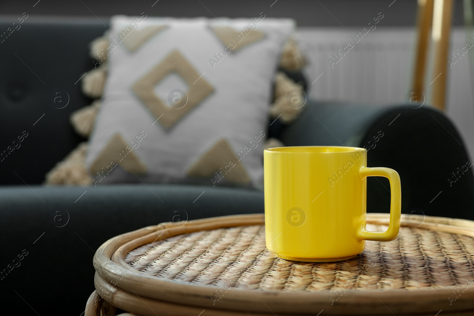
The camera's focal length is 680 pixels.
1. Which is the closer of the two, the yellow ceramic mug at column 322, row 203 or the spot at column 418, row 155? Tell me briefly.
Going with the yellow ceramic mug at column 322, row 203.
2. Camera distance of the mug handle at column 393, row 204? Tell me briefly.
61.7 cm or so.
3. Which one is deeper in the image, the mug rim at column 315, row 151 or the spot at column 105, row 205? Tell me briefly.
The spot at column 105, row 205 is farther.
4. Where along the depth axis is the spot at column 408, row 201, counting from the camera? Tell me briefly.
Approximately 99.5 cm.
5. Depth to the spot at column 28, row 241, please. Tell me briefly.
It's roughly 93.9 cm from the lens.
